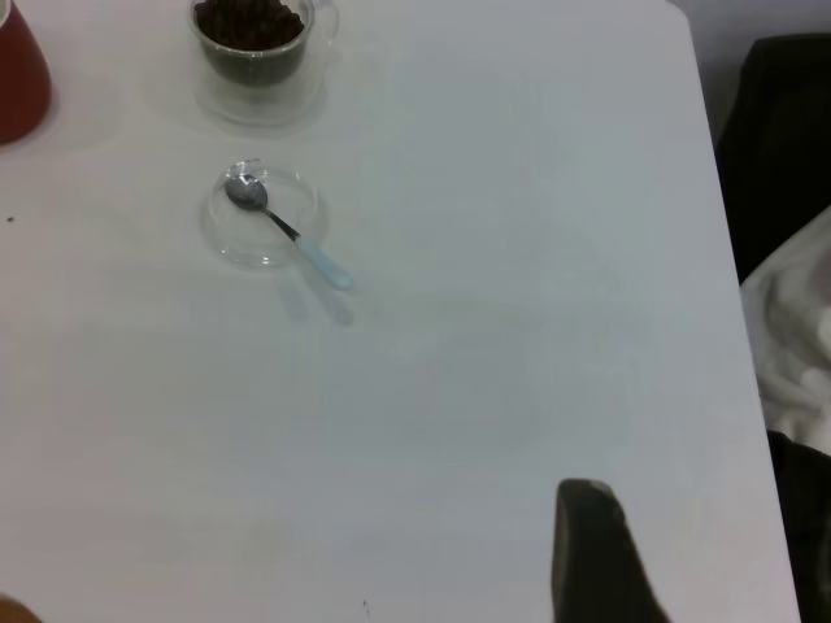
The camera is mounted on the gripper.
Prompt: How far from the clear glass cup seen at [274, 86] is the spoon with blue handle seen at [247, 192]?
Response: 9.0 centimetres

